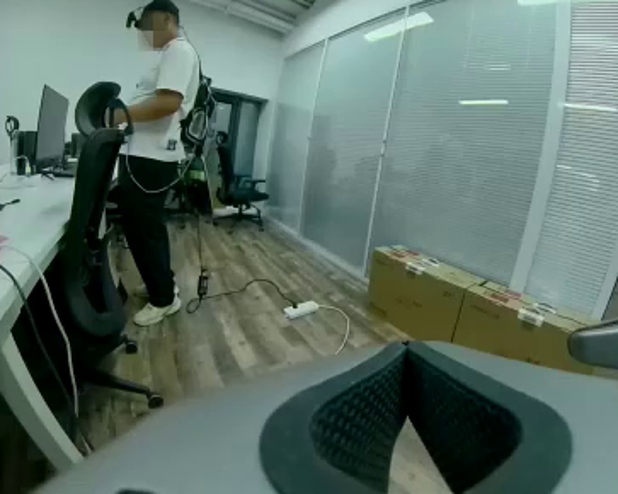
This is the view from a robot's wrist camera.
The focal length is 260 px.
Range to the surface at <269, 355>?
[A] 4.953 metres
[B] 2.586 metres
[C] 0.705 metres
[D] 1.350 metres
D
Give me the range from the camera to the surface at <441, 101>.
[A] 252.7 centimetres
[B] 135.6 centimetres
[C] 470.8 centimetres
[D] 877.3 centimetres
B
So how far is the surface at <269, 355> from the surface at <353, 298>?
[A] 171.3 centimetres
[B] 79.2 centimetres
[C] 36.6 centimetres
B
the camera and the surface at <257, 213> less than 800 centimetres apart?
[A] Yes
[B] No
A
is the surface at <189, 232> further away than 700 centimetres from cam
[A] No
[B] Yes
A
